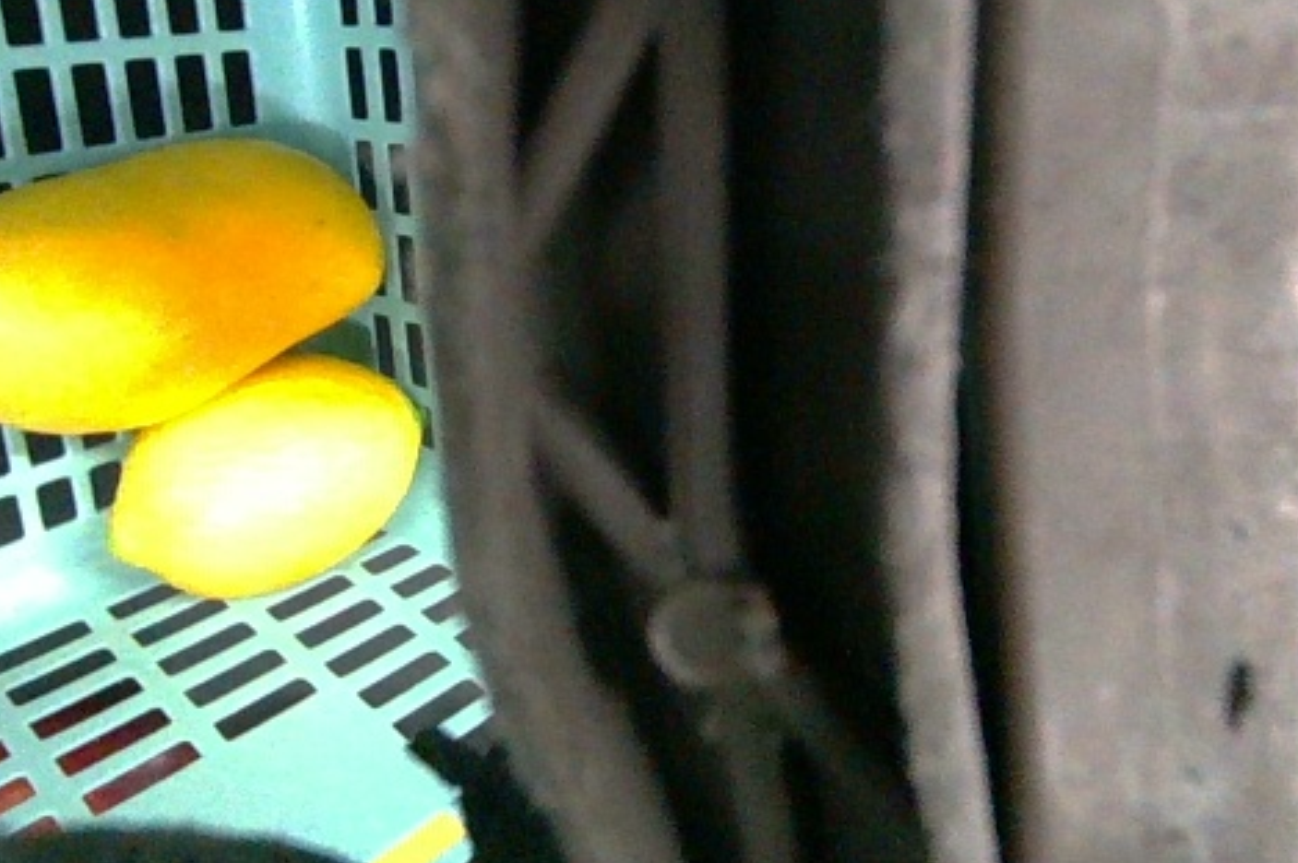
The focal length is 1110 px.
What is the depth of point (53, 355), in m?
0.244
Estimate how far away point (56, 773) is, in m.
0.241
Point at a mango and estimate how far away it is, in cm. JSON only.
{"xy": [98, 300], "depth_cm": 24.5}
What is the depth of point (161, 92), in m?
0.294
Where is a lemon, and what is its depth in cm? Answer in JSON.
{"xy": [250, 493], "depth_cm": 27.9}
